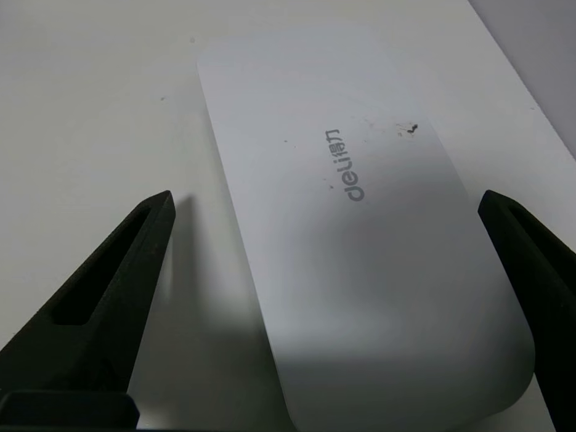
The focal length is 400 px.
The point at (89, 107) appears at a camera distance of 177 millimetres.
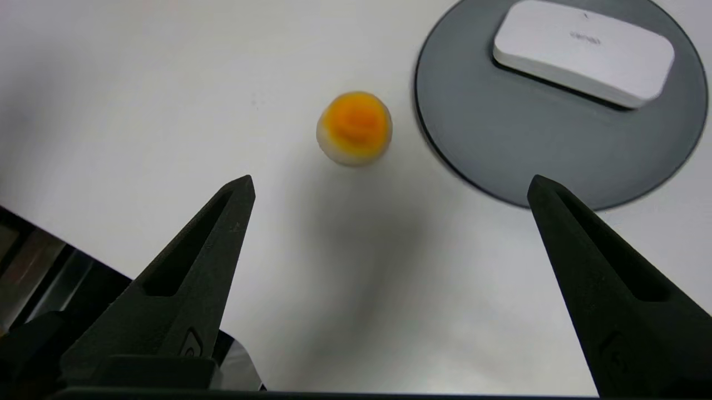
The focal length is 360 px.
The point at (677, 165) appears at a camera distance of 273 millimetres.
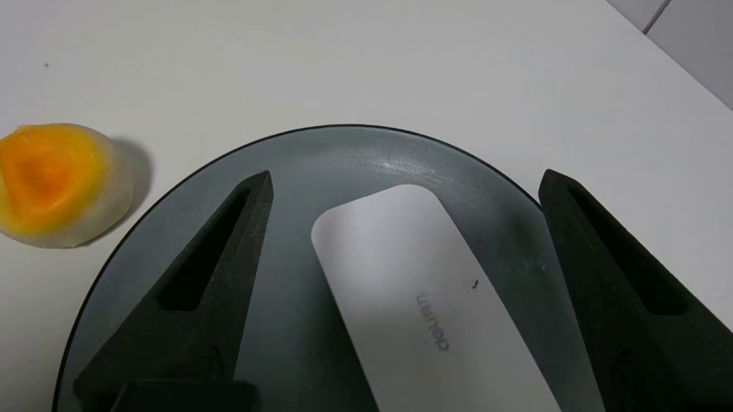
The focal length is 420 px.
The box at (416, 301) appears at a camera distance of 178 millimetres.
